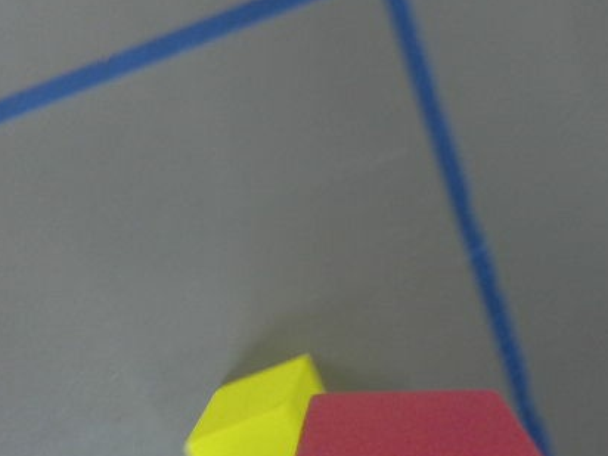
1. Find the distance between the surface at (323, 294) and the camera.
Looks like 34.8 cm.
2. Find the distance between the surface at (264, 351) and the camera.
Looks like 36.0 cm.
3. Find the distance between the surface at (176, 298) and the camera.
Looks like 36.0 cm.
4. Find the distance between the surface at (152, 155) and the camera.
Looks like 34.4 cm.
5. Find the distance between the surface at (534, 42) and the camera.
Looks like 30.6 cm.
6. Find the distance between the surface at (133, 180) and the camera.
Looks like 34.8 cm.
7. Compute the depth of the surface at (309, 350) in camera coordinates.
About 35.6 cm.
